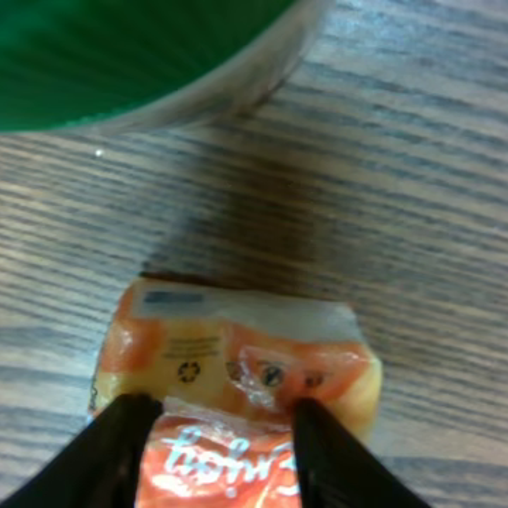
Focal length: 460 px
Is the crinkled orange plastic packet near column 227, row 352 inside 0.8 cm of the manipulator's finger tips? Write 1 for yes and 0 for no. 0
